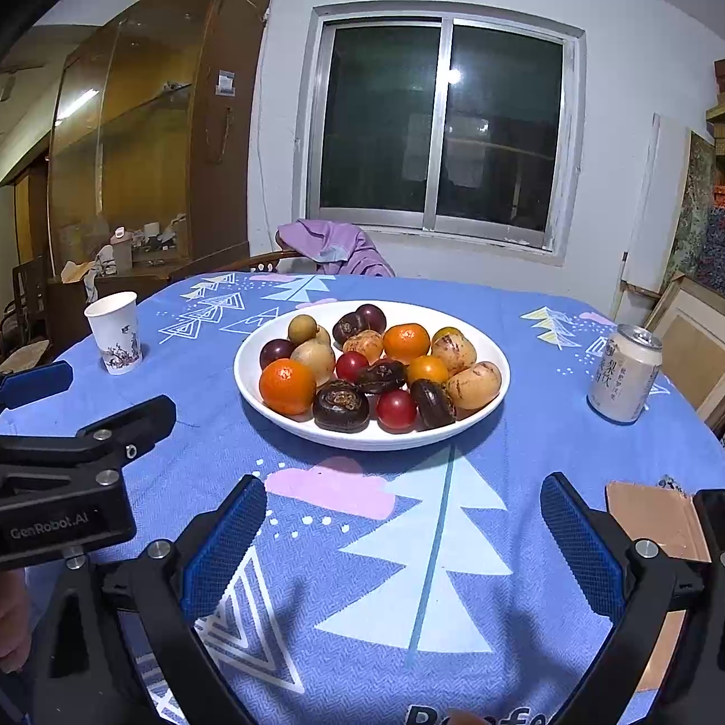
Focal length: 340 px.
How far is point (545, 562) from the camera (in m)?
0.18
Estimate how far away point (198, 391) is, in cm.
29.7
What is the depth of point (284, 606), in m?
0.15
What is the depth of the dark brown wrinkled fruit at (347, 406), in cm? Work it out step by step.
Actual size ≈ 4.3 cm
Edges: (313, 400), (369, 411)
Size in the image = √((369 - 313)² + (411 - 400)²) = 57 px
Depth = focal length × actual size / size in the image = 340 × 4.3 / 57 = 25.6 cm
